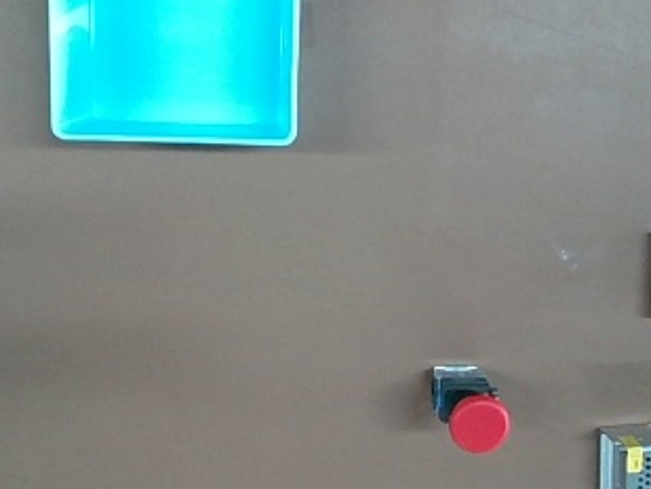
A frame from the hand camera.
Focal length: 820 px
How far is the red button from me, looking through this camera?
A. 51.6 cm B. 81.3 cm
-> A. 51.6 cm
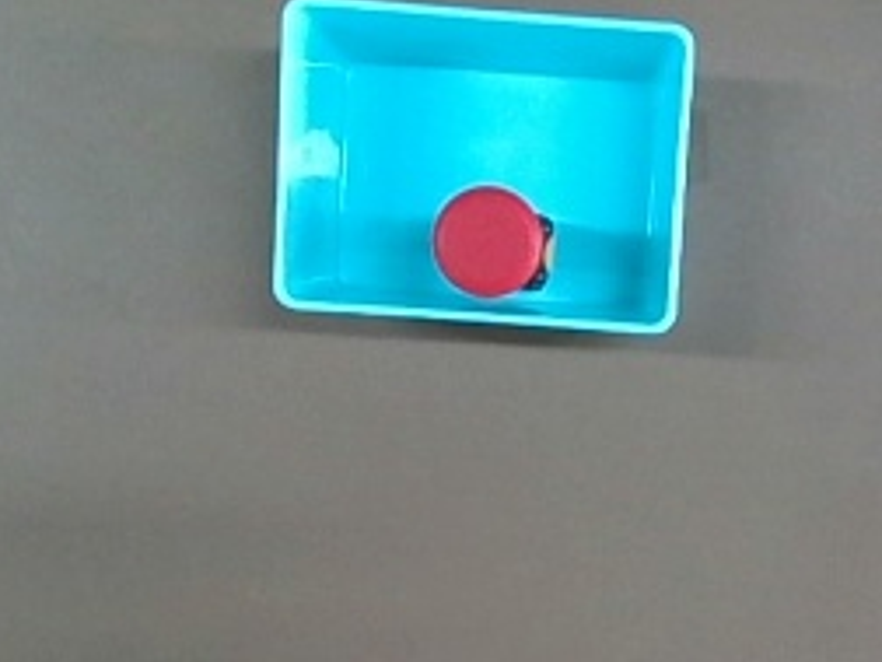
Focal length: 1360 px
How far is the red button from me, looking through this camera?
A. 47.1 cm B. 89.7 cm
-> A. 47.1 cm
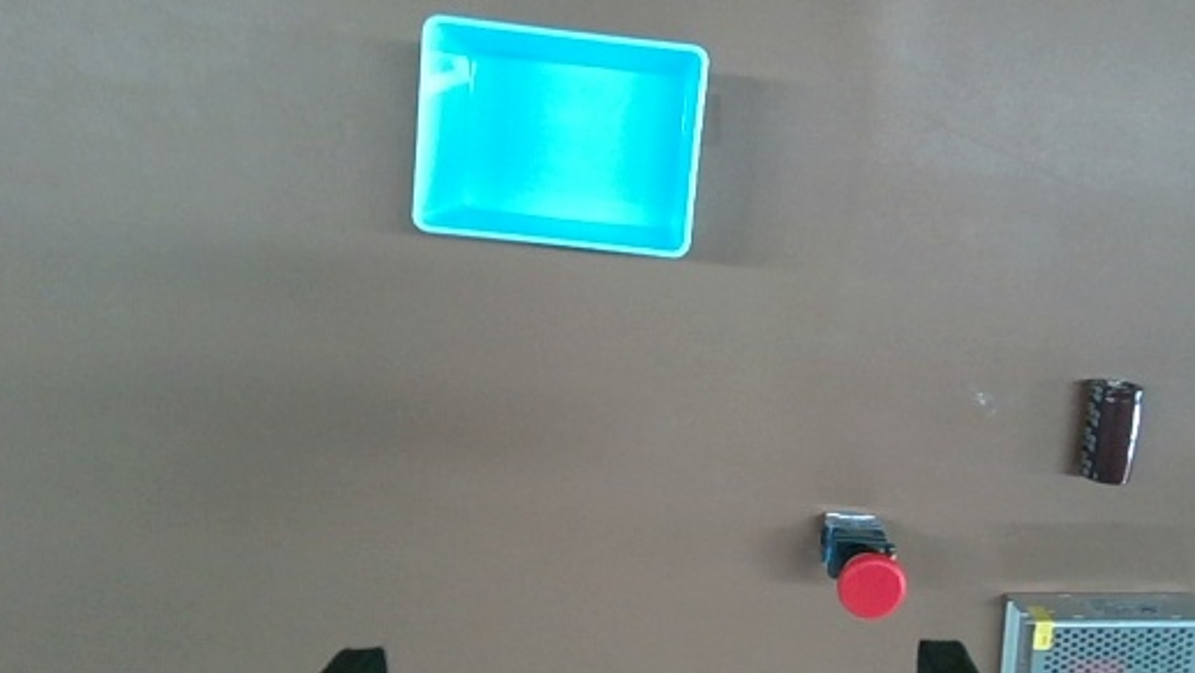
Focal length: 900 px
How far is the red button from me, looking through this camera?
A. 33.6 cm B. 50.1 cm
-> B. 50.1 cm
